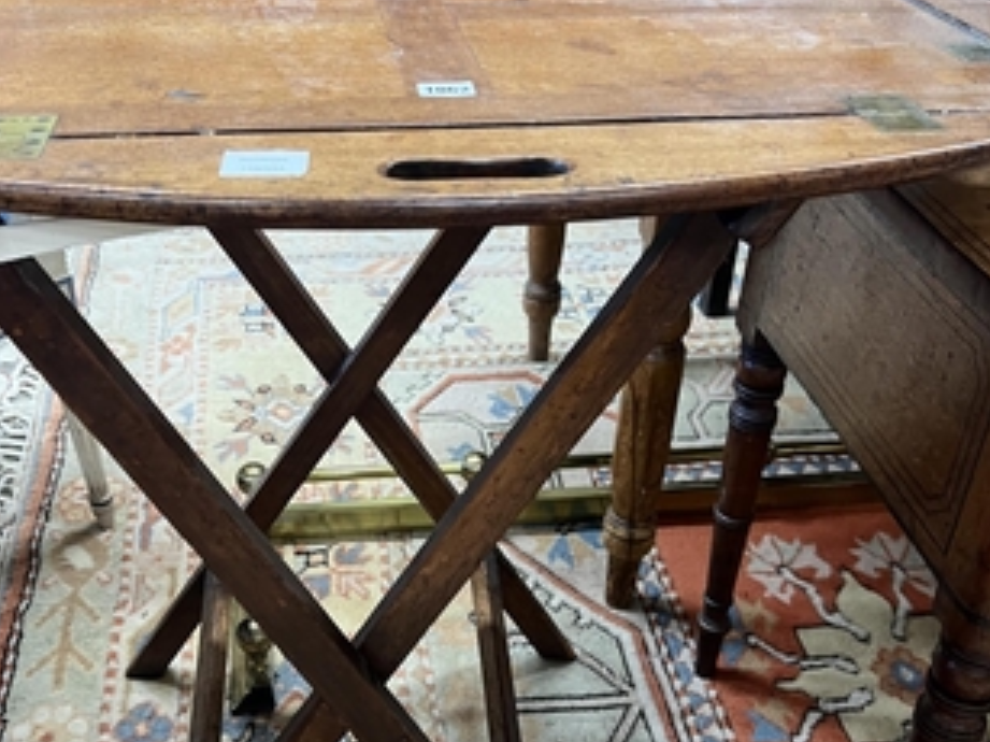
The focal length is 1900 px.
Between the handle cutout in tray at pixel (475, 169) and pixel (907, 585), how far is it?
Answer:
approx 3.9 feet
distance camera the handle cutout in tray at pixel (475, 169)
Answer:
Roughly 3.9 feet from the viewpoint.
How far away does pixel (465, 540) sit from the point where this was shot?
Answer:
Roughly 4.7 feet from the viewpoint.
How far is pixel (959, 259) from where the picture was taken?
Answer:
Estimated at 4.6 feet.
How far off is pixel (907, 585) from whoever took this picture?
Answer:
Looks like 7.1 feet.
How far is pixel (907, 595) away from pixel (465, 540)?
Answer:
It's about 2.9 feet.
